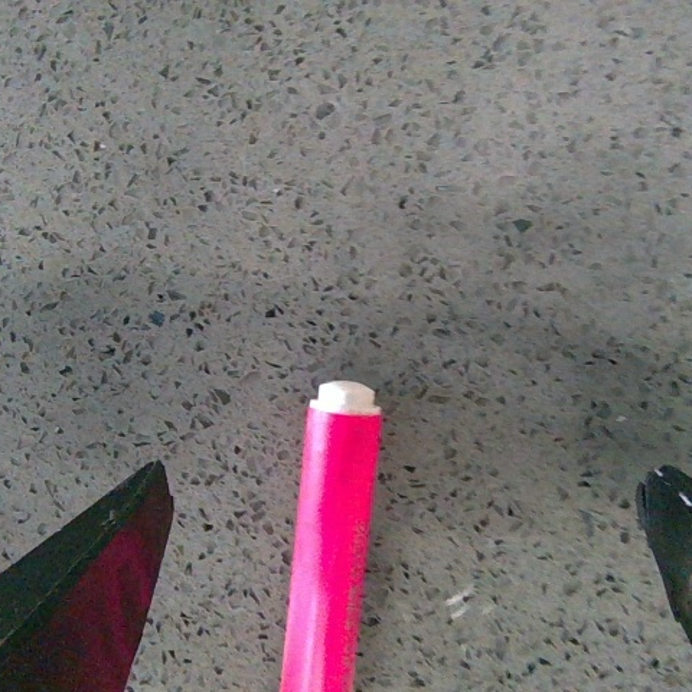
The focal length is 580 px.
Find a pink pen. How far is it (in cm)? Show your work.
Position in the image: (342, 418)
Edge pixels: (296, 534), (368, 541)
Span in pixels = √((368 - 296)² + (541 - 534)²) = 72 px
Real span ≈ 1.5 cm
Depth = focal length · real span / span in pixels = 580 · 1.5 / 72 = 12.1 cm
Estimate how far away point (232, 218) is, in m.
0.133
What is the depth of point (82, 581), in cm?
7.4
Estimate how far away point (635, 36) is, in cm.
12.4
